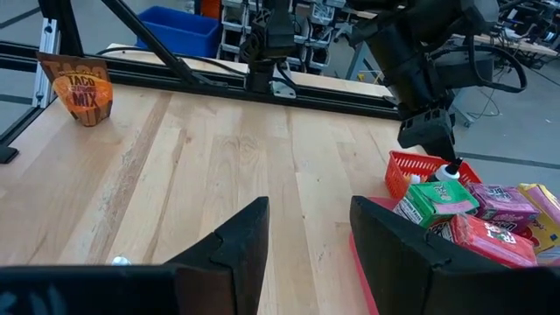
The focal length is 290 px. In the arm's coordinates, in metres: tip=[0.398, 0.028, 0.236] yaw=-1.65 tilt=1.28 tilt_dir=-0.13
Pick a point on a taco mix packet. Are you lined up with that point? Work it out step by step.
Taco mix packet: pixel (76, 74)
Spot straight below the gripper: below the image
Gap right in the image ≈ -0.287 m
Gap up in the image ≈ 0.315 m
Image right, in the arm's axes = (cos(yaw), sin(yaw)) = (cos(-1.65), sin(-1.65)) = (-0.079, -0.997)
Image up, in the arm's axes = (-sin(yaw), cos(yaw)) = (0.997, -0.079)
Move = gap right · image right + gap up · image up = -0.287 · (-0.079, -0.997) + 0.315 · (0.997, -0.079) = (0.337, 0.261) m
Target = tip + move = (0.398, 0.028) + (0.337, 0.261) = (0.735, 0.289) m
Distance to move = √(0.337² + 0.261²) = 0.426 m
Lined up (within 0.02 m)? 0.426 ≥ 0.02, so no
